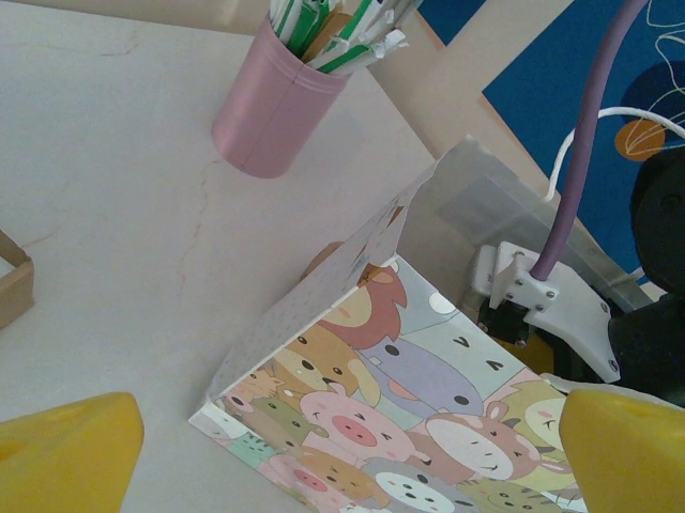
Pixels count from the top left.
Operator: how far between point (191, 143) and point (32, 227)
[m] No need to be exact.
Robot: around 0.19 m
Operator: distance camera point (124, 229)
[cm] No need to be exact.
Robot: around 38 cm
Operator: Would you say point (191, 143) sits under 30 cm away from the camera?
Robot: no
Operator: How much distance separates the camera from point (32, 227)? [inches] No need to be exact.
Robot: around 13 in
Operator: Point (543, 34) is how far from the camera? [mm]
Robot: around 667 mm
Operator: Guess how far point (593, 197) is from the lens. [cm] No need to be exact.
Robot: around 67 cm
